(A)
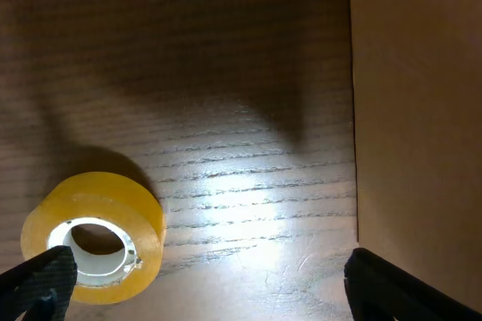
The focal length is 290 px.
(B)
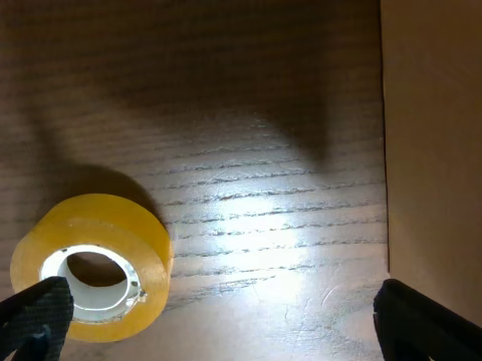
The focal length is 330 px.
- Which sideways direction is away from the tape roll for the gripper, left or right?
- right
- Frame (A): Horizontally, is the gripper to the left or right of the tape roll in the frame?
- right
